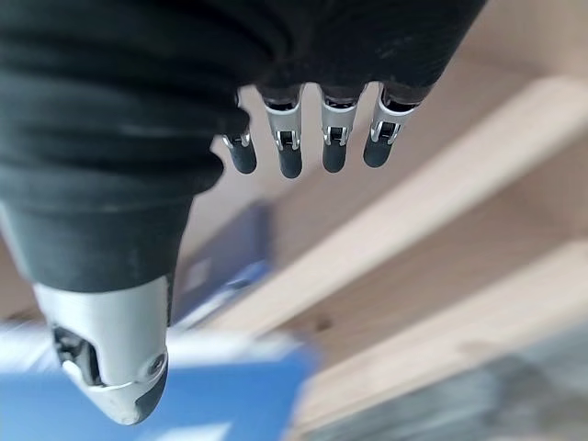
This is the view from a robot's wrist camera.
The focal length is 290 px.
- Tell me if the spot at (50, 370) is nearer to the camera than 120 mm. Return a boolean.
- false
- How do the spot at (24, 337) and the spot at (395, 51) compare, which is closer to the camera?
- the spot at (395, 51)
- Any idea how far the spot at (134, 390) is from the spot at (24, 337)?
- 104 mm
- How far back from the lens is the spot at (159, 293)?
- 72 mm
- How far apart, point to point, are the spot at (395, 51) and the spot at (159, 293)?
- 81 mm
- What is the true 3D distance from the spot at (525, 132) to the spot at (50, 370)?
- 383 mm
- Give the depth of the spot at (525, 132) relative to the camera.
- 252 mm
